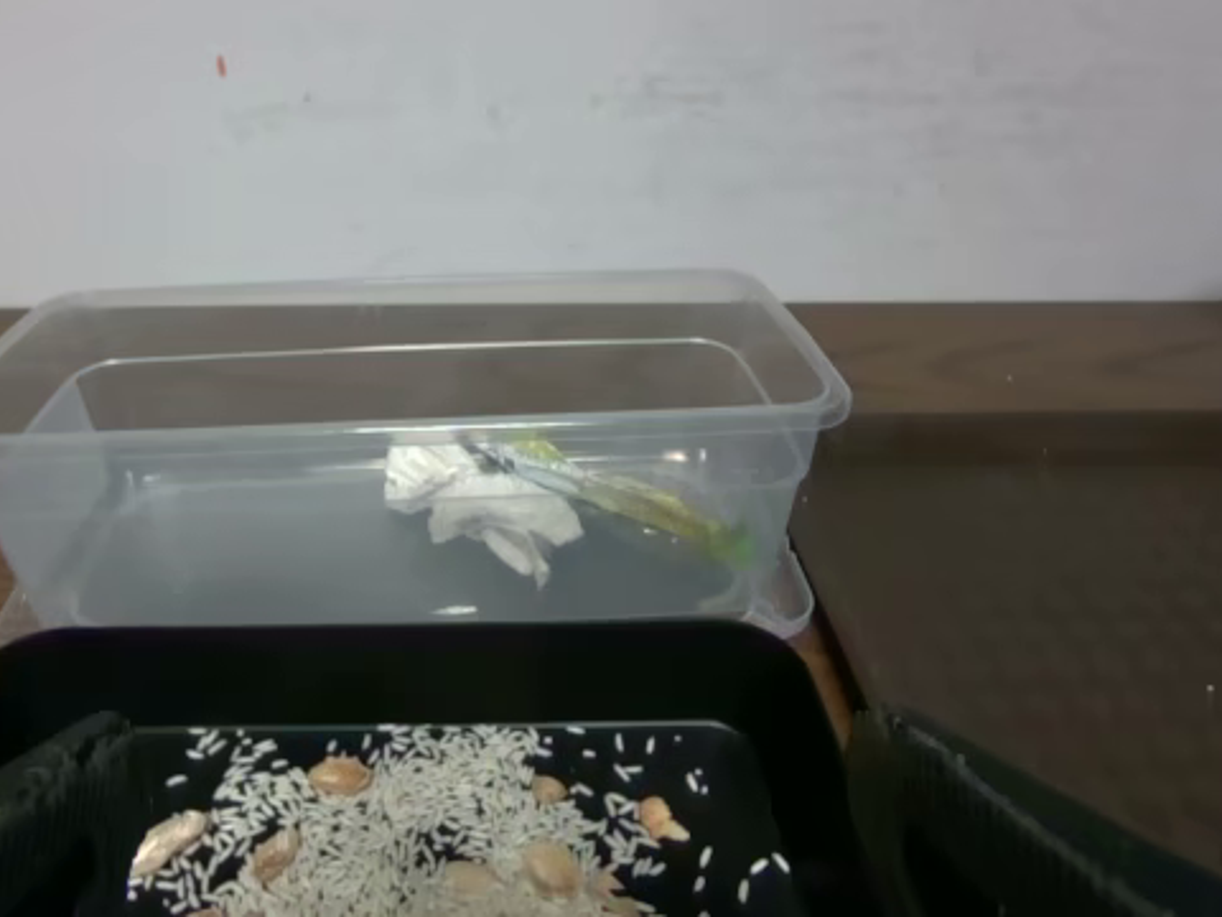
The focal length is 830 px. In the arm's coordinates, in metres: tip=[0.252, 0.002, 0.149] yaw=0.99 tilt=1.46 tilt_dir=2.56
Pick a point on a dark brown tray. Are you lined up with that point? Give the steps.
Dark brown tray: at (1055, 556)
Spot straight below the gripper: below the picture
Error right in the picture ≈ 0.244 m
Error up in the picture ≈ 0.217 m
Picture right, in the arm's axes = (cos(yaw), sin(yaw)) = (cos(0.99), sin(0.99)) = (0.549, 0.836)
Picture up, in the arm's axes = (-sin(yaw), cos(yaw)) = (-0.836, 0.549)
Move = error right × picture right + error up × picture up = 0.244 × (0.549, 0.836) + 0.217 × (-0.836, 0.549) = (-0.047, 0.323) m
Target = tip + move = (0.252, 0.002) + (-0.047, 0.323) = (0.205, 0.325) m
Distance to move = √((-0.047)² + 0.323²) = 0.326 m
Lined up (within 0.02 m)? 0.326 ≥ 0.02, so no
